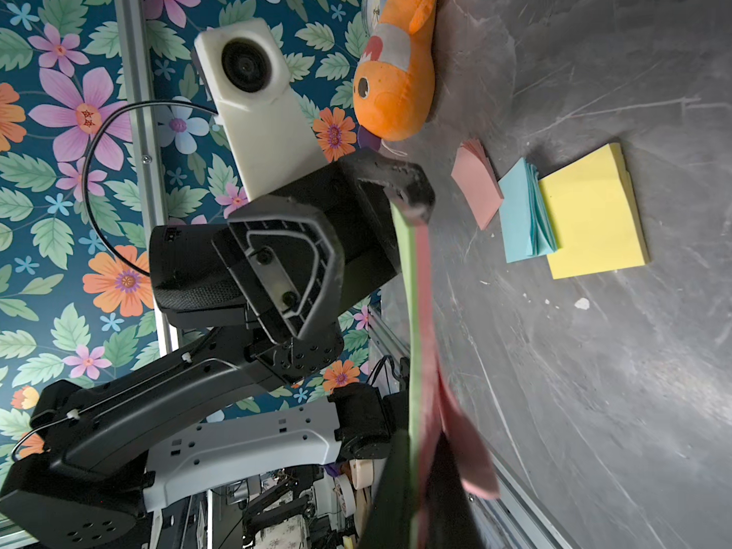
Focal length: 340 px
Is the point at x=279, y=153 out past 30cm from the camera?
nope
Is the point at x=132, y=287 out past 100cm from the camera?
nope
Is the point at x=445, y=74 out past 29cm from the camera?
yep
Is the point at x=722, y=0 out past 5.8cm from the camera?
yep
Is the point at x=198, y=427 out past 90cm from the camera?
nope
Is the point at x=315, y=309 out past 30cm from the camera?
nope
